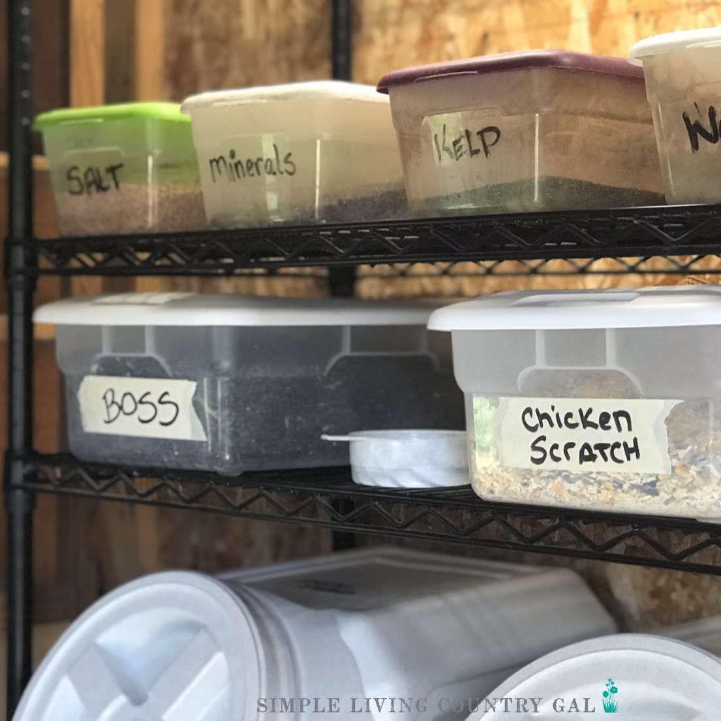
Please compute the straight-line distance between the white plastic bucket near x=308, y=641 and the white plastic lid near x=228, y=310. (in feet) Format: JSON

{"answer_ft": 1}

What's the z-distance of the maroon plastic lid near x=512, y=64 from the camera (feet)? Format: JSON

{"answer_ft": 5}

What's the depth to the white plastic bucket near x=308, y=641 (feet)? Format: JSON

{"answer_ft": 6}

